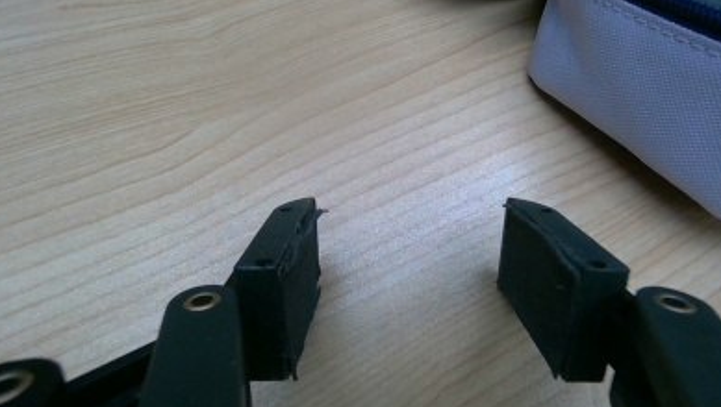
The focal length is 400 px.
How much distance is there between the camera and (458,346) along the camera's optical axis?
99 millimetres

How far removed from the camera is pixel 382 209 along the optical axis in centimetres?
12.1

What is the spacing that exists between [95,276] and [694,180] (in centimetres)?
16.5

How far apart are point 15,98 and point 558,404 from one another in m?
0.200

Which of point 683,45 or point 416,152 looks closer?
point 683,45

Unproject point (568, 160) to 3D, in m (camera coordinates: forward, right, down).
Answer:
(0.128, 0.067, -0.014)

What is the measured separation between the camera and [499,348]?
9.9cm

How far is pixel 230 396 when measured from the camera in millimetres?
49

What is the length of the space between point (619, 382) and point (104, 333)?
11.5cm

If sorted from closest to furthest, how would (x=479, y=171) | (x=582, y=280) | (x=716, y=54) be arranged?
(x=582, y=280)
(x=716, y=54)
(x=479, y=171)

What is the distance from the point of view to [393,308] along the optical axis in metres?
0.105

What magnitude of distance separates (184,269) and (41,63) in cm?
11.5

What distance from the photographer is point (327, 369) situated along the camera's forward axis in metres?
0.098

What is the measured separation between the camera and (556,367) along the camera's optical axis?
0.070 meters

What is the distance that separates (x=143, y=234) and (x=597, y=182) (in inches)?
5.47

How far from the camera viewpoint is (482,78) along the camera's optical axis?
0.149 metres

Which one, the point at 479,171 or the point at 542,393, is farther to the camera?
the point at 479,171

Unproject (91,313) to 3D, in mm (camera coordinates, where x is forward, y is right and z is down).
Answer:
(107, -71, 29)

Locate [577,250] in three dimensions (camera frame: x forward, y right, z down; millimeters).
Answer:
(69, 38, 8)

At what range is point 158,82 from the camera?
0.152 metres

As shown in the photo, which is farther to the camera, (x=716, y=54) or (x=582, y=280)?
(x=716, y=54)

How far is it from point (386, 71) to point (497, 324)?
99 millimetres

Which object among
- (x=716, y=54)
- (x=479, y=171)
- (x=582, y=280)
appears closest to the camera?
(x=582, y=280)
